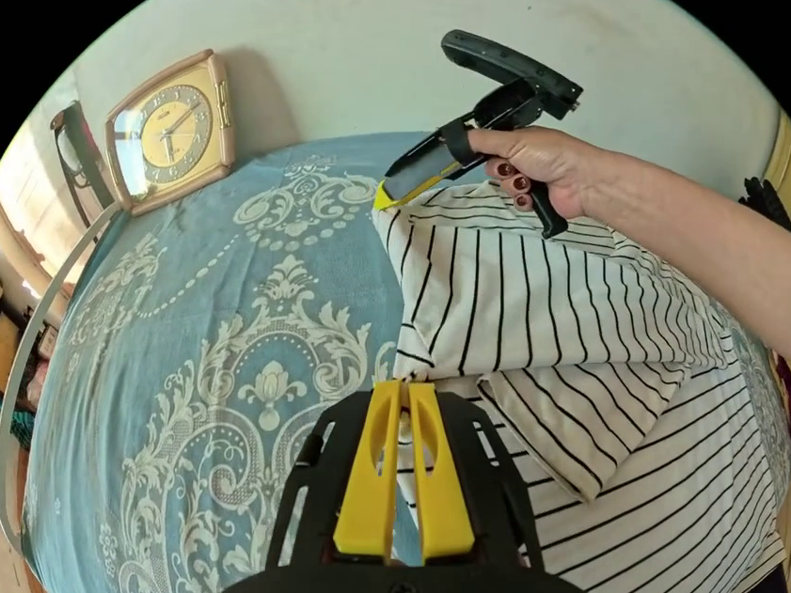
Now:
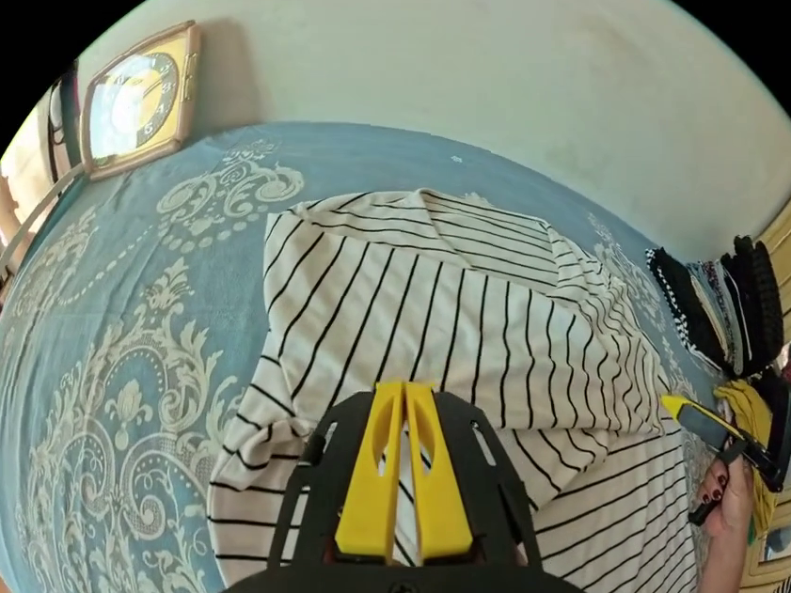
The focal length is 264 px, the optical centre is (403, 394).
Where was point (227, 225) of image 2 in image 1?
[325, 224]
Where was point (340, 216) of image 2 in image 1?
[432, 209]
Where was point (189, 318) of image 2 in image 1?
[323, 300]
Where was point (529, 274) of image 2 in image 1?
[592, 241]
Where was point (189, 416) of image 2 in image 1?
[352, 382]
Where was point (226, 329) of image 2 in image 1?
[368, 305]
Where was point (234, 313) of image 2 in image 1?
[370, 291]
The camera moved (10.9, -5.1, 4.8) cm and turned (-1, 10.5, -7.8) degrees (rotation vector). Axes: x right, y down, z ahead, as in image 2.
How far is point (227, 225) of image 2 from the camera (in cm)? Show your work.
In image 1: (325, 224)
Lens distortion: too large to triangulate
Depth by eye ≈ 29.1 cm
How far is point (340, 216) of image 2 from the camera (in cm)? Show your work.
In image 1: (432, 209)
Lens distortion: too large to triangulate
Depth by eye ≈ 32.1 cm
